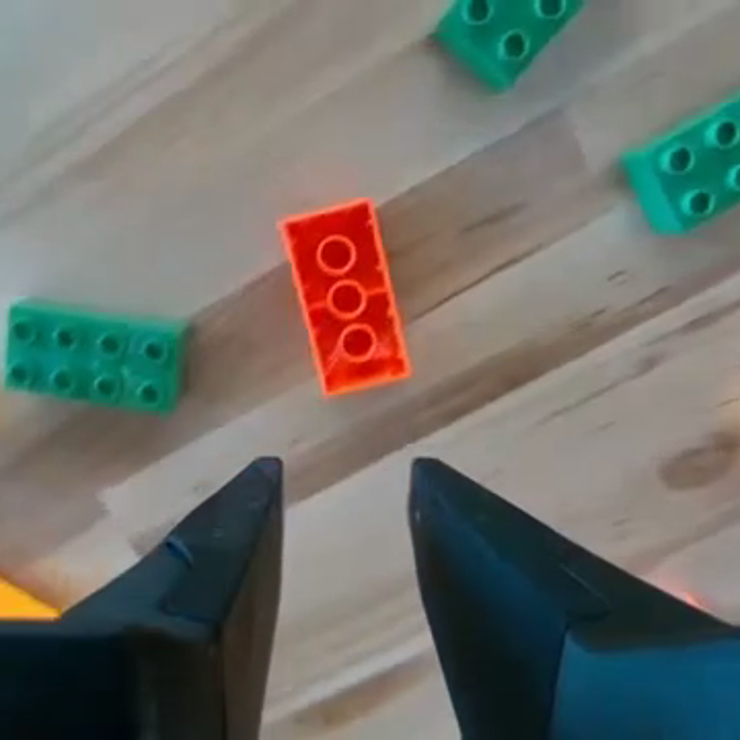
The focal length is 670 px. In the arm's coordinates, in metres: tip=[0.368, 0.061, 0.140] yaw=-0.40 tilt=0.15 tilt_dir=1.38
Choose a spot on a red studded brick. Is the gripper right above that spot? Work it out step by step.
Red studded brick: pixel (342, 294)
Going straight down, the gripper lands at: (337, 354)
Offset right in the image ≈ 0.001 m
Offset up in the image ≈ 0.021 m
Image right, in the arm's axes = (cos(yaw), sin(yaw)) = (cos(-0.40), sin(-0.40)) = (0.921, -0.389)
Image up, in the arm's axes = (-sin(yaw), cos(yaw)) = (0.389, 0.921)
Move = offset right * image right + offset up * image up = 0.001 * (0.921, -0.389) + 0.021 * (0.389, 0.921) = (0.009, 0.019) m
Target = tip + move = (0.368, 0.061) + (0.009, 0.019) = (0.377, 0.080) m
Distance to move = sqrt(0.009^2 + 0.019^2) = 0.021 m
Lined up (within 0.02 m)? 0.021 >= 0.02, so no
